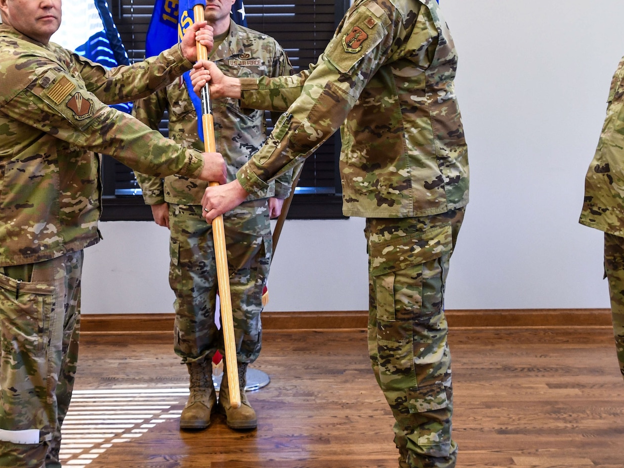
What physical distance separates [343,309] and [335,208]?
543mm

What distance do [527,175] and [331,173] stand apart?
102cm

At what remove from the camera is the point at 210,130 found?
230cm

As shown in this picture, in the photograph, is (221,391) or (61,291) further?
(221,391)

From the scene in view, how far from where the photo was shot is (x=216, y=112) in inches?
116

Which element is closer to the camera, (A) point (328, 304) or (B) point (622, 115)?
(B) point (622, 115)

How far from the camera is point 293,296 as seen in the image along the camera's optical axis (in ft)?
13.3

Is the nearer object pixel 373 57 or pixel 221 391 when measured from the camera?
pixel 373 57

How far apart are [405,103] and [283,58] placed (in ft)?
4.03

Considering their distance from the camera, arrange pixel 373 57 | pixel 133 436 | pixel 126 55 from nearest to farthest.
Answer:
pixel 373 57 < pixel 133 436 < pixel 126 55

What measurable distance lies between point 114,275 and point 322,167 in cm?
123

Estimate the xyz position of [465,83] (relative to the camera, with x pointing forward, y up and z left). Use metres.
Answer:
(3.90, 0.78, -0.80)

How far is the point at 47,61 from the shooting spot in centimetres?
193

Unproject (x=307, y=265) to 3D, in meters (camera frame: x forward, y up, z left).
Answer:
(4.02, -0.17, 0.02)

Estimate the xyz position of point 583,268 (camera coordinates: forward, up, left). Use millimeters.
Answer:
(4042, -180, -1436)

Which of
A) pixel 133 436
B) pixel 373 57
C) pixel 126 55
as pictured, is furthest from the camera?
pixel 126 55

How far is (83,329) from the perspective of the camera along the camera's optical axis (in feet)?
13.1

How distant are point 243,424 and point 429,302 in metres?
1.08

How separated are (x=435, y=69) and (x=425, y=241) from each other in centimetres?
46

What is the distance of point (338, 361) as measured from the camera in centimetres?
356

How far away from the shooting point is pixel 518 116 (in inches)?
154

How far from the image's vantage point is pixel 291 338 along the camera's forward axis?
3.91 metres

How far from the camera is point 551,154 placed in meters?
3.95
